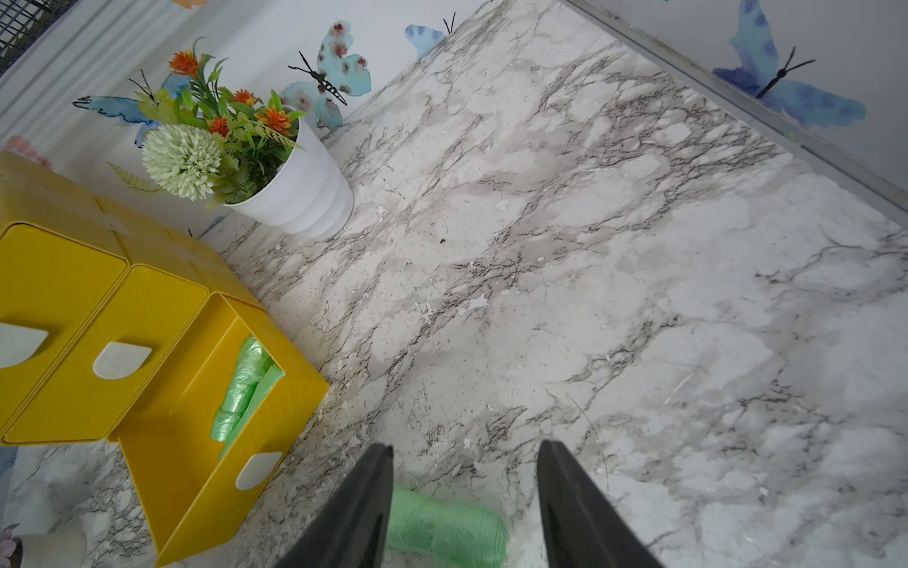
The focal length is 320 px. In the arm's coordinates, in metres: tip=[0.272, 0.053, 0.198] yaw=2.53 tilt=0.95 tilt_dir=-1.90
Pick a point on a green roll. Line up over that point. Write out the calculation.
Green roll: at (443, 526)
Spot straight below the gripper: (543, 449)
Offset right in the picture ≈ -0.075 m
Offset up in the picture ≈ -0.049 m
Picture right, in the arm's axes = (cos(yaw), sin(yaw)) = (cos(2.53), sin(2.53)) = (-0.819, 0.574)
Picture up, in the arm's axes = (-sin(yaw), cos(yaw)) = (-0.574, -0.819)
Move = offset right × picture right + offset up × picture up = -0.075 × (-0.819, 0.574) + (-0.049) × (-0.574, -0.819) = (0.090, -0.003) m
New position = tip + move = (0.272, 0.053) + (0.090, -0.003) = (0.362, 0.050) m
Length of the move = √(0.090² + (-0.003)²) = 0.090 m
Lined up to begin with (within 0.02 m)? 0.090 ≥ 0.02, so no
